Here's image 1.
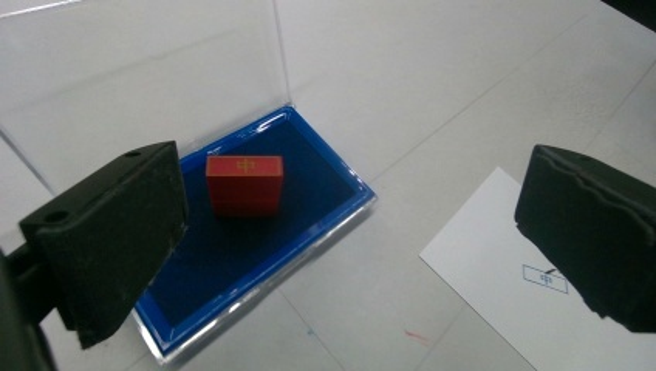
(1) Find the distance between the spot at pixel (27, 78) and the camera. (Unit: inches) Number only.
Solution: 8.4
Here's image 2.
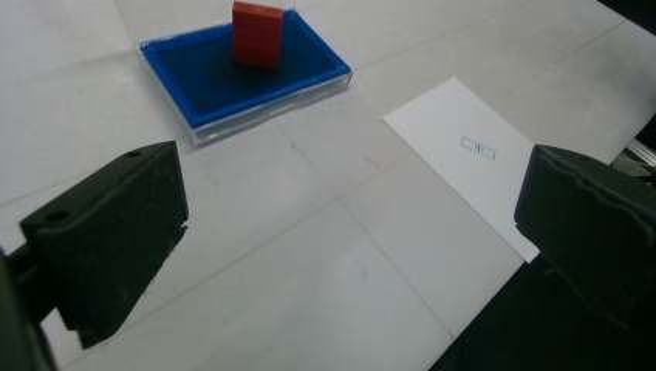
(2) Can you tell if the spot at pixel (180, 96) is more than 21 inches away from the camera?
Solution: No.
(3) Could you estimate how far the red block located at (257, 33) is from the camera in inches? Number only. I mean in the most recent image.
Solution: 8.9
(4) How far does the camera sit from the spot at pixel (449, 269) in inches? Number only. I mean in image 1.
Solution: 7.9
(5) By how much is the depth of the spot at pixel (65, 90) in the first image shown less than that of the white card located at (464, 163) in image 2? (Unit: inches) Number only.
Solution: 2.0
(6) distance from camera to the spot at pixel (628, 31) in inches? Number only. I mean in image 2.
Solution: 18.2
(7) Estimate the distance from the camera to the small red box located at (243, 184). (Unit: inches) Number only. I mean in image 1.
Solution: 5.9
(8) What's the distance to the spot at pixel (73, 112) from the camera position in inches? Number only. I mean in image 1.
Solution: 8.1
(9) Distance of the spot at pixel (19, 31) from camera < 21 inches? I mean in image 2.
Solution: Yes.
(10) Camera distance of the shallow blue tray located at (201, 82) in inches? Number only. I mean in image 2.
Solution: 9.1
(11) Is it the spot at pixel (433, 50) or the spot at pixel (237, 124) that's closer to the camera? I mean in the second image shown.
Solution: spot at pixel (237, 124)
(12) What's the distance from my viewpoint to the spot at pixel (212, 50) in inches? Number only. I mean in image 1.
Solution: 10.1
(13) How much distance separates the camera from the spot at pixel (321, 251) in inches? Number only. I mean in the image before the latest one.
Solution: 7.6
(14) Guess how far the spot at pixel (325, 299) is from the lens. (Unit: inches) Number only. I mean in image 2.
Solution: 7.3
